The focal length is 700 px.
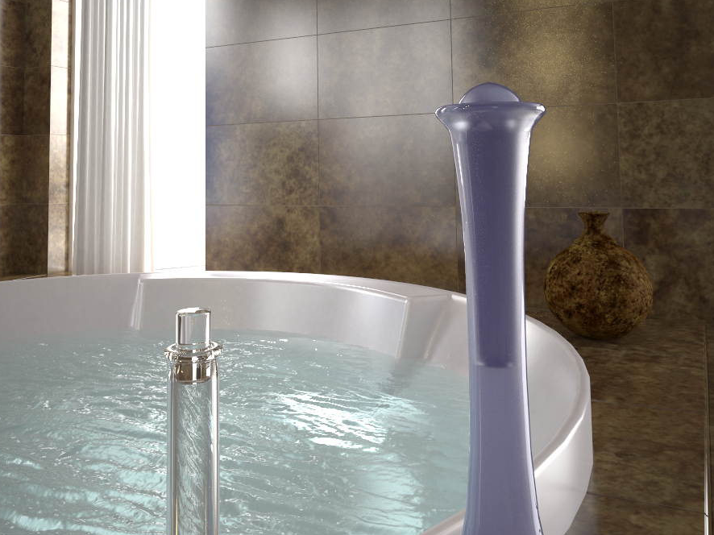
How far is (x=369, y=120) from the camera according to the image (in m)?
2.74

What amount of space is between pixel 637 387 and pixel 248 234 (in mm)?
2077

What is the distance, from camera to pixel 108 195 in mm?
3328

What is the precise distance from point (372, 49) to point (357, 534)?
84.7 inches

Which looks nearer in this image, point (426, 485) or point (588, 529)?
point (588, 529)

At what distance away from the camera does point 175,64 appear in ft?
12.7

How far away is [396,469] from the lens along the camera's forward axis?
40.8 inches

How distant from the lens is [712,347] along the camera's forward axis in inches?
77.7

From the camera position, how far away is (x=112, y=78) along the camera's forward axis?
326 centimetres

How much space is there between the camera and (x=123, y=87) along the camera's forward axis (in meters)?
3.24

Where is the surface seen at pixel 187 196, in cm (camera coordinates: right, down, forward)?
(-97, -40, 401)

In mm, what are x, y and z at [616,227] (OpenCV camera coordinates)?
(882, -136, 2381)

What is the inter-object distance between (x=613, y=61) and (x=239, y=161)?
1599 millimetres

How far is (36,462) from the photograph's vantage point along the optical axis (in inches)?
42.6

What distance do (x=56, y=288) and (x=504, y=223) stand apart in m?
1.92

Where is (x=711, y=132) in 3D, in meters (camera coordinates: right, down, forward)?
(1.15, -0.43, 2.20)

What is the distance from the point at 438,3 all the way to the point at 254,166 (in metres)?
1.06

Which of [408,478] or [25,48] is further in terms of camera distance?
[25,48]

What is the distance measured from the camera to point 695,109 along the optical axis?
2213 mm

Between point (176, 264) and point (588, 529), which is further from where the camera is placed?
point (176, 264)

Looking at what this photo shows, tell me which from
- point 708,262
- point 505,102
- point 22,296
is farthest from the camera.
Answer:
point 708,262

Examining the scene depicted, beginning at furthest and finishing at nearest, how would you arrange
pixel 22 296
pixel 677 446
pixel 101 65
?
pixel 101 65 → pixel 22 296 → pixel 677 446

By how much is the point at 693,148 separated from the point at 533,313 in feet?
2.95
